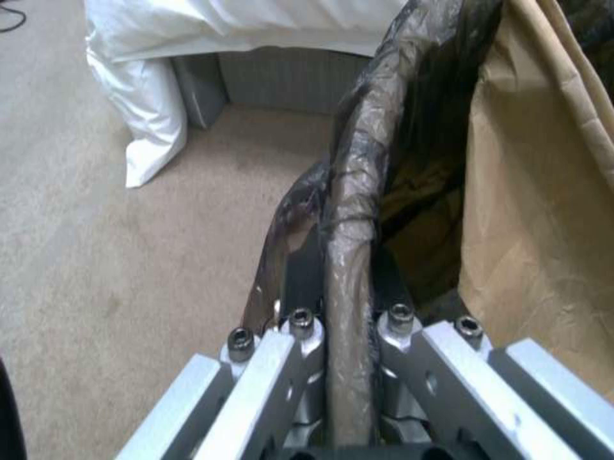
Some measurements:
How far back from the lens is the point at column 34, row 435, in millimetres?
Depth: 488 millimetres.

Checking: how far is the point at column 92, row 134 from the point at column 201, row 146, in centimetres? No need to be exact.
Straight line: 32 centimetres.

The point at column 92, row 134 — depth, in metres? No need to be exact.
The camera is 0.82 metres from the point at column 92, row 134.

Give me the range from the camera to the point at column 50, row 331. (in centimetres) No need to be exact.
The point at column 50, row 331 sits about 57 centimetres away.

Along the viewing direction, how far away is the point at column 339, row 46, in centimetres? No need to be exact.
Maybe 53 centimetres.

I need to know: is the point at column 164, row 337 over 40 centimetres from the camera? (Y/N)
Y

